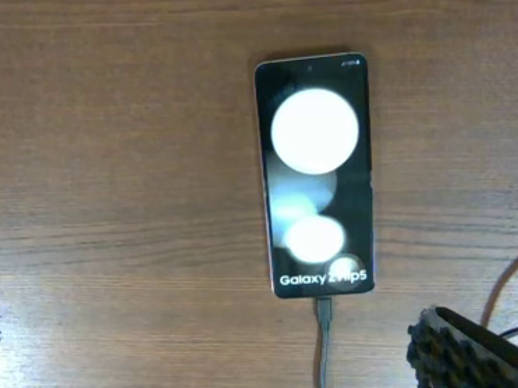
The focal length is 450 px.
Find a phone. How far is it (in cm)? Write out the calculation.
Location: (314, 118)
Edges: (309, 58), (324, 295)
Size in pixels = √((324 - 309)² + (295 - 58)²) = 237 px
Actual size ≈ 16.3 cm
Depth = focal length · actual size / size in pixels = 450 · 16.3 / 237 = 30.9 cm
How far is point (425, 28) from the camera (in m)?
0.283
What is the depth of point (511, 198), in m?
0.301
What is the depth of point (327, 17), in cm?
28.6
